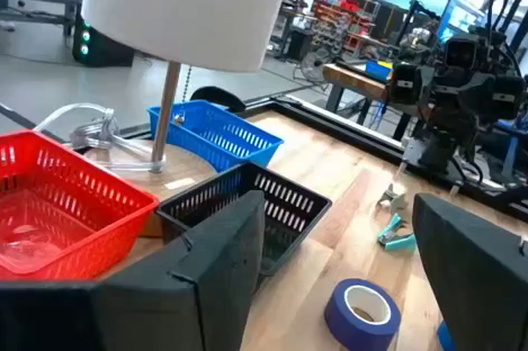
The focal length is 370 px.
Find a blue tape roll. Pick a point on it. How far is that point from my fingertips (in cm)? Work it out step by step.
Where the fingertips would meet: pixel (341, 215), depth ≈ 11.0 cm
Blue tape roll: pixel (364, 333), depth ≈ 29.7 cm
Forward = object depth - fingertip depth = 29.7 - 11.0 = 18.7 cm
Right of the fingertips ≈ 3.6 cm
Down from the fingertips ≈ 12.9 cm
Straight-line distance = sqrt(forward^2 + right^2 + down^2) = sqrt(18.7^2 + 3.6^2 + 12.9^2) = 23.0 cm
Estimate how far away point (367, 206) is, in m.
0.56
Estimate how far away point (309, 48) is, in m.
4.45
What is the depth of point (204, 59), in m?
0.29
